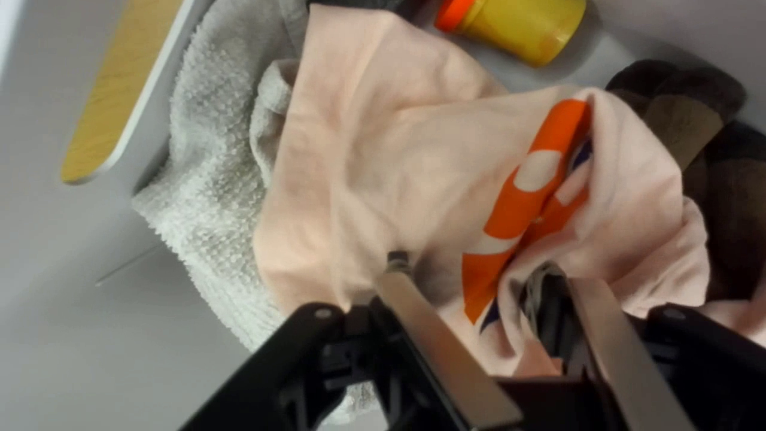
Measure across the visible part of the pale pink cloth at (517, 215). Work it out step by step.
True size ≈ 16.0 cm
Edges: (280, 146), (708, 272)
Size in the image = √((708 - 280)² + (272 - 146)²) = 446 px
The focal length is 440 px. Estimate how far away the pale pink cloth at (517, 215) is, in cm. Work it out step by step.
Depth = focal length × true size / size in the image = 440 × 16.0 / 446 = 15.8 cm
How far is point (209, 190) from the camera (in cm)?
19.9
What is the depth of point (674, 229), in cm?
14.8
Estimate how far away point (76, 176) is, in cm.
18.2
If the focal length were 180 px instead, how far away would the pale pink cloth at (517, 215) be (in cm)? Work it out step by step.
Depth = focal length × true size / size in the image = 180 × 16.0 / 446 = 6.5 cm
